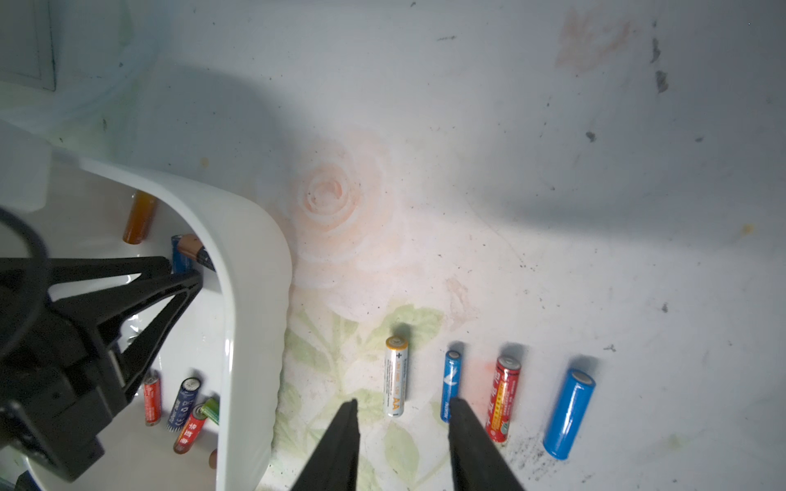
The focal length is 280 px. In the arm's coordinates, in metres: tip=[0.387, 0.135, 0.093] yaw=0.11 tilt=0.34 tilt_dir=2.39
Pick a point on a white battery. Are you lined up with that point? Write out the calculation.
White battery: pixel (397, 345)
Where the gripper would land: (426, 310)
Offset right in the picture ≈ -0.016 m
Offset up in the picture ≈ -0.019 m
Picture right, in the arm's axes = (cos(yaw), sin(yaw)) = (cos(0.11), sin(0.11)) = (0.994, 0.110)
Picture up, in the arm's axes = (-sin(yaw), cos(yaw)) = (-0.110, 0.994)
Move = offset right × picture right + offset up × picture up = -0.016 × (0.994, 0.110) + (-0.019) × (-0.110, 0.994) = (-0.014, -0.021) m
New position = tip + move = (0.387, 0.135) + (-0.014, -0.021) = (0.373, 0.114) m
Length of the move = √((-0.014)² + (-0.021)²) = 0.025 m
Lined up (within 0.02 m)? 0.025 ≥ 0.02, so no
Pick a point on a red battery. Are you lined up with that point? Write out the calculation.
Red battery: pixel (509, 367)
Where the gripper would land: (426, 310)
Offset right in the picture ≈ 0.050 m
Offset up in the picture ≈ -0.024 m
Picture right, in the arm's axes = (cos(yaw), sin(yaw)) = (cos(0.11), sin(0.11)) = (0.994, 0.110)
Picture up, in the arm's axes = (-sin(yaw), cos(yaw)) = (-0.110, 0.994)
Move = offset right × picture right + offset up × picture up = 0.050 × (0.994, 0.110) + (-0.024) × (-0.110, 0.994) = (0.052, -0.018) m
New position = tip + move = (0.387, 0.135) + (0.052, -0.018) = (0.439, 0.117) m
Length of the move = √(0.052² + (-0.018)²) = 0.055 m
Lined up (within 0.02 m)? 0.055 ≥ 0.02, so no
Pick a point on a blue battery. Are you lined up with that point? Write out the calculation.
Blue battery: pixel (579, 384)
Where the gripper would land: (426, 310)
Offset right in the picture ≈ 0.087 m
Offset up in the picture ≈ -0.027 m
Picture right, in the arm's axes = (cos(yaw), sin(yaw)) = (cos(0.11), sin(0.11)) = (0.994, 0.110)
Picture up, in the arm's axes = (-sin(yaw), cos(yaw)) = (-0.110, 0.994)
Move = offset right × picture right + offset up × picture up = 0.087 × (0.994, 0.110) + (-0.027) × (-0.110, 0.994) = (0.089, -0.017) m
New position = tip + move = (0.387, 0.135) + (0.089, -0.017) = (0.476, 0.118) m
Length of the move = √(0.089² + (-0.017)²) = 0.091 m
Lined up (within 0.02 m)? 0.091 ≥ 0.02, so no
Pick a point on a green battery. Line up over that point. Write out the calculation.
Green battery: pixel (211, 404)
Where the gripper would land: (426, 310)
Offset right in the picture ≈ -0.171 m
Offset up in the picture ≈ -0.090 m
Picture right, in the arm's axes = (cos(yaw), sin(yaw)) = (cos(0.11), sin(0.11)) = (0.994, 0.110)
Picture up, in the arm's axes = (-sin(yaw), cos(yaw)) = (-0.110, 0.994)
Move = offset right × picture right + offset up × picture up = -0.171 × (0.994, 0.110) + (-0.090) × (-0.110, 0.994) = (-0.160, -0.108) m
New position = tip + move = (0.387, 0.135) + (-0.160, -0.108) = (0.227, 0.027) m
Length of the move = √((-0.160)² + (-0.108)²) = 0.193 m
Lined up to begin with (within 0.02 m)? 0.193 ≥ 0.02, so no
